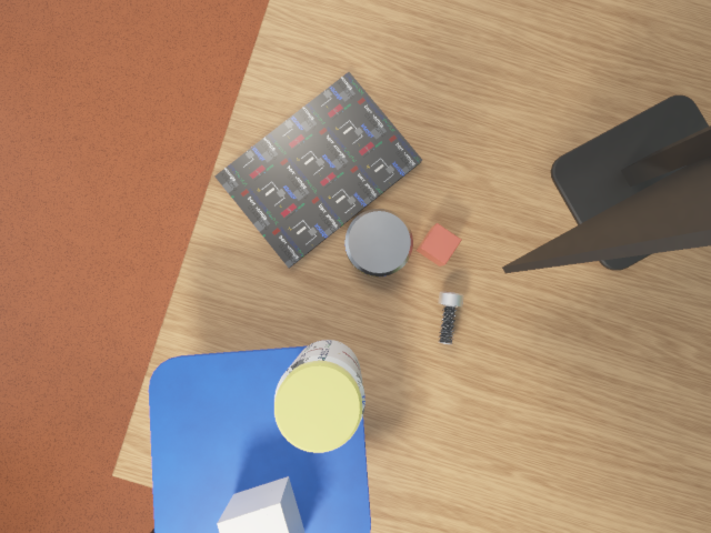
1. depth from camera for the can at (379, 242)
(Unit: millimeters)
546 mm
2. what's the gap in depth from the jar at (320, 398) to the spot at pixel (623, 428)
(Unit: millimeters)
264 mm
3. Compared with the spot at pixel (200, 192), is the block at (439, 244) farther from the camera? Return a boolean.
false
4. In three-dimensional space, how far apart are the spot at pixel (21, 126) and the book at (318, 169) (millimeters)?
1463 mm
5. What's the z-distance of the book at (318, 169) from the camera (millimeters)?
577 mm
